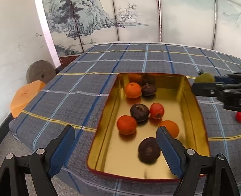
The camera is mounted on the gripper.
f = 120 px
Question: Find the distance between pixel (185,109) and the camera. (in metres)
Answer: It's 0.249 metres away.

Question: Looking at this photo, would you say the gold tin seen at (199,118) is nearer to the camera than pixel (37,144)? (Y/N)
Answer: Y

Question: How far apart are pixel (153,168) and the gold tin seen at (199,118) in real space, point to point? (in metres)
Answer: About 0.118 metres, straight-line.

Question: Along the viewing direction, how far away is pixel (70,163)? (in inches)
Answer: Pixel (70,163) sits about 7.3 inches away.

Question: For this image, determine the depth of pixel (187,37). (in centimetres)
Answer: It's roughly 79.9 centimetres from the lens.

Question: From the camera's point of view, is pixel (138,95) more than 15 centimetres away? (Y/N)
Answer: Y

